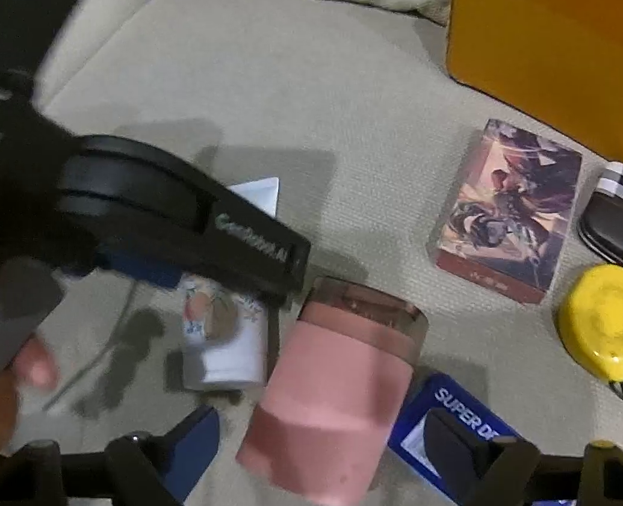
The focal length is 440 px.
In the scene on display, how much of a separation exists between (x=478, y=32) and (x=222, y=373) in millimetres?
227

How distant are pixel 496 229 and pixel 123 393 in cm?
21.0

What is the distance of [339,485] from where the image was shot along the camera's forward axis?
146 millimetres

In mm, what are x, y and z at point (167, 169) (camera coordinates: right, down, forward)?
(-35, -21, 107)

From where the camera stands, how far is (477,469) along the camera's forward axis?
8.6 cm

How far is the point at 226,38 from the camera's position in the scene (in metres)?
0.341

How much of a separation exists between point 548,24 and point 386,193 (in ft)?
0.428

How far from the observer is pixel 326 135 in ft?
0.887

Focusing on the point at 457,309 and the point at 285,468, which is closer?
the point at 285,468

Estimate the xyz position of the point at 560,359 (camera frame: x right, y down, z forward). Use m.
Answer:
(0.120, 0.048, 0.189)

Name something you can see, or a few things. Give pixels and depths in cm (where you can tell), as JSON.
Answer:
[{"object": "blue tin", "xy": [451, 415]}, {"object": "tube", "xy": [223, 342], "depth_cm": 20.1}, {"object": "clear lid", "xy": [369, 302]}, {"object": "yellow tape measure", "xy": [607, 317], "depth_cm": 17.3}, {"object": "open orange box", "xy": [601, 53], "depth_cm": 17.5}, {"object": "illustrated card box", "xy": [504, 210], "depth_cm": 20.1}]

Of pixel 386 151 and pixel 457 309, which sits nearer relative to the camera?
pixel 457 309

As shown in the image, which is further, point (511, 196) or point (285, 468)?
point (511, 196)

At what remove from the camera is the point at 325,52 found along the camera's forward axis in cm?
30.7

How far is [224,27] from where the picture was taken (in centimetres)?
35.0

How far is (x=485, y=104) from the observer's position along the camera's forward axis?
260mm

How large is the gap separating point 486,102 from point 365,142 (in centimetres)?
8.3

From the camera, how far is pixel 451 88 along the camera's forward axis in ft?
0.887
